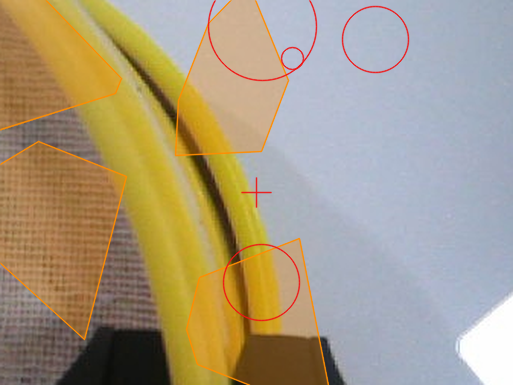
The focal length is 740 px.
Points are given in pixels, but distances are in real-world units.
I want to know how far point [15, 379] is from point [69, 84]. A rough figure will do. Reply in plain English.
approx 7 cm

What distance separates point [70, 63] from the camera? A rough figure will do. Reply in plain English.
Approximately 10 cm.

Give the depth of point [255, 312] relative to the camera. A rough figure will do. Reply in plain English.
I'd say 16 cm.

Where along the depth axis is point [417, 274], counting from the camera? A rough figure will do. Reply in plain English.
About 24 cm.

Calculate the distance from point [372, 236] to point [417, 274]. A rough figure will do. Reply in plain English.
Estimated: 2 cm.

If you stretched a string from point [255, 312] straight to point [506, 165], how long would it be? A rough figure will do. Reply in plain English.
Approximately 12 cm.

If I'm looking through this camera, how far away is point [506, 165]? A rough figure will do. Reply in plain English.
That's 24 cm.

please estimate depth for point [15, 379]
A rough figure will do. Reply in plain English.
14 cm.

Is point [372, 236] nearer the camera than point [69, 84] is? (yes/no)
no

